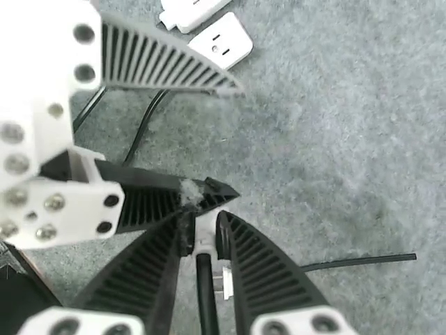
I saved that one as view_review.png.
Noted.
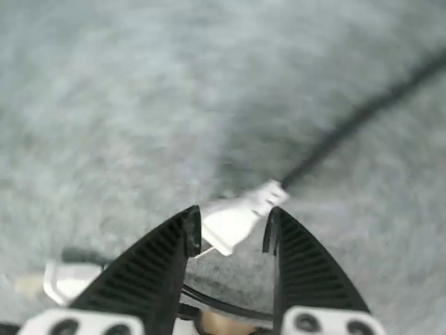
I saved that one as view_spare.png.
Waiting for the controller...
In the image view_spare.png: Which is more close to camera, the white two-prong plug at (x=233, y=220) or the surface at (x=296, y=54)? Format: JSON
{"result": "surface at (x=296, y=54)"}
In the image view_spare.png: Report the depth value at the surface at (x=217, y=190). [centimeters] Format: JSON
{"result_cm": 13.9}
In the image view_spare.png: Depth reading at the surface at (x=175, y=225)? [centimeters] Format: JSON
{"result_cm": 11.6}
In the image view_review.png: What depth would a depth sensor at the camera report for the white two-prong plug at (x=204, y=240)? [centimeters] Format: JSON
{"result_cm": 12.4}
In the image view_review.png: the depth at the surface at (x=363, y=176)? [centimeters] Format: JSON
{"result_cm": 26.5}
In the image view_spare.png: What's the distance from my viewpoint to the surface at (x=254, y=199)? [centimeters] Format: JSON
{"result_cm": 13.7}
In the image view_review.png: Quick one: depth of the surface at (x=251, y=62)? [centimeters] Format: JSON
{"result_cm": 24.7}
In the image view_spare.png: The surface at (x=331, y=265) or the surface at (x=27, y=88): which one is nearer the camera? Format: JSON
{"result": "surface at (x=331, y=265)"}
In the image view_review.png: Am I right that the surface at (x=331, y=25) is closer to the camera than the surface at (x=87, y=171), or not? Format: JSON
{"result": false}
